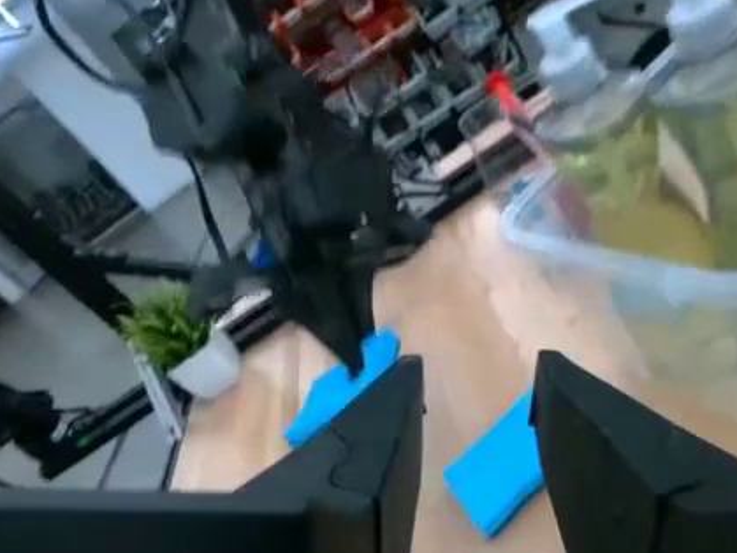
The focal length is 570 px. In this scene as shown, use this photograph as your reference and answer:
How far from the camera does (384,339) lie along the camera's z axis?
1.352 feet

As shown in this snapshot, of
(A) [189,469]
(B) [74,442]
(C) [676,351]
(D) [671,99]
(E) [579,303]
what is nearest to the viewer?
(D) [671,99]

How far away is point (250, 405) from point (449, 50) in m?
1.95

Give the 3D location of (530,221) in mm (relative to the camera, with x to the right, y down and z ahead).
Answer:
(101, -35, 348)

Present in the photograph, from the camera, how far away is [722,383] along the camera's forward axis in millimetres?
324

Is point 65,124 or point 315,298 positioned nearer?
point 315,298

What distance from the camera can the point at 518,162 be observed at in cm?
72.5

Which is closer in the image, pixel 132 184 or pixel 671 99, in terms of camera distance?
pixel 671 99

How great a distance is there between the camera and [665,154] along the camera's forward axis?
0.28m

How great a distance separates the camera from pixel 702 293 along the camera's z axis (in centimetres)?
21.9

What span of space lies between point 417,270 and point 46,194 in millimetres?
5573

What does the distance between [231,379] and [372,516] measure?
72.6 centimetres

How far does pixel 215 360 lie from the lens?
2.405 ft

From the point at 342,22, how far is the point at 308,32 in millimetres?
139

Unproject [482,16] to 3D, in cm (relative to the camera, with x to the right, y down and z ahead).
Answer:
(44.2, -99.7, 215.1)

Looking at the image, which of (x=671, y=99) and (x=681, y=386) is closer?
(x=671, y=99)

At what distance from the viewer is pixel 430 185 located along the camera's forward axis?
78.6 cm

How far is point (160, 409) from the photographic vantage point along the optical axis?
75.1 cm

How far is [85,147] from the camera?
17.494ft

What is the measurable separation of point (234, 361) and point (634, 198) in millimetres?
590

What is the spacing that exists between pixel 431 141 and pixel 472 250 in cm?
184.3

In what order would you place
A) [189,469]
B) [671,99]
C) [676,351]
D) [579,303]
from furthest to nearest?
[189,469]
[579,303]
[676,351]
[671,99]

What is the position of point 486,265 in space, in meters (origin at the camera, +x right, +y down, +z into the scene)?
(0.128, -0.012, 0.608)
